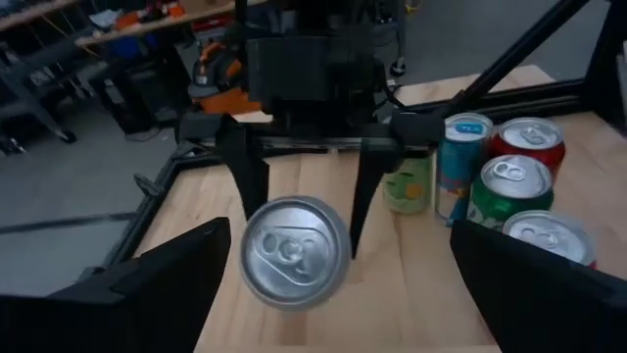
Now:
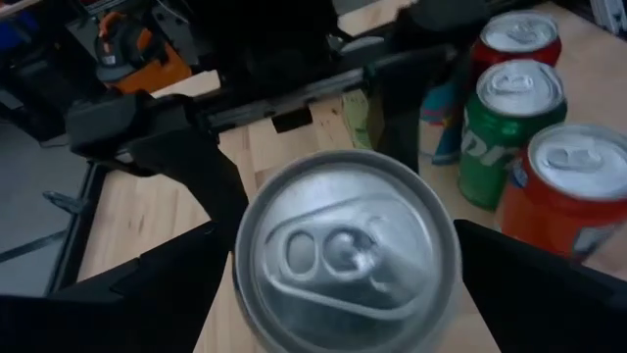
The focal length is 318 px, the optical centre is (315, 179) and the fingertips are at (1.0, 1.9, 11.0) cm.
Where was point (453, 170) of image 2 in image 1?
[449, 231]
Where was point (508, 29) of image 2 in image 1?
[523, 130]
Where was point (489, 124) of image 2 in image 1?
[486, 199]
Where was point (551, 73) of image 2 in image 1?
[543, 170]
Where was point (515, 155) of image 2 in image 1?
[501, 227]
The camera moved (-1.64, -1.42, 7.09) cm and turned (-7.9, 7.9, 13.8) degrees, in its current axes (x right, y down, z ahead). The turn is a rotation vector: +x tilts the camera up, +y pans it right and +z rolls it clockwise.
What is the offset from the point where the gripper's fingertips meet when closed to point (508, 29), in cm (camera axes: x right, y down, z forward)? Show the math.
In image 1: (523, 130)
Lens distortion: small
With the camera's turn undone = (523, 130) rotated by (7.9, -7.9, -13.8) degrees = (451, 47)
Parallax in x = 451 - 508 = -57 px
Pixels from centre = 451 - 315 = 136 px
Depth = (focal length * move right - pixels from centre * move ahead) / parallax = (318 * (-1.64) - 136 * 7.09) / (-57) = (-521.52 - 964.24) / (-57) = -1485.76 / (-57) = 26.1 cm
Right of the camera ~ 16.1 cm
Down from the camera ~ -12.4 cm
Offset = (right, down, depth) - fingertips = (16.1, -12.4, 26.1) - (1.0, 1.9, 11.0) = (15.1, -14.3, 15.1) cm
If I closed now, would that point be between the fingertips? no
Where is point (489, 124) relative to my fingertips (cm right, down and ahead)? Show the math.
In image 1: (486, 199)
Lens distortion: small
With the camera's turn undone = (486, 199) rotated by (7.9, -7.9, -13.8) degrees = (429, 121)
Parallax in x = 429 - 489 = -60 px
Pixels from centre = 429 - 315 = 114 px
Depth = (focal length * move right - pixels from centre * move ahead) / parallax = (318 * (-1.64) - 114 * 7.09) / (-60) = (-521.52 - 808.26) / (-60) = -1329.78 / (-60) = 22.2 cm
Right of the camera = (x - centre x) * depth / focal length = (489 - 315) * 22.2 / 318 = 12.1 cm
Down from the camera = (y - centre y) * depth / focal length = (124 - 179) * 22.2 / 318 = -3.8 cm
Offset = (right, down, depth) - fingertips = (12.1, -3.8, 22.2) - (1.0, 1.9, 11.0) = (11.1, -5.7, 11.2) cm
If I closed now, would that point be between the fingertips? no
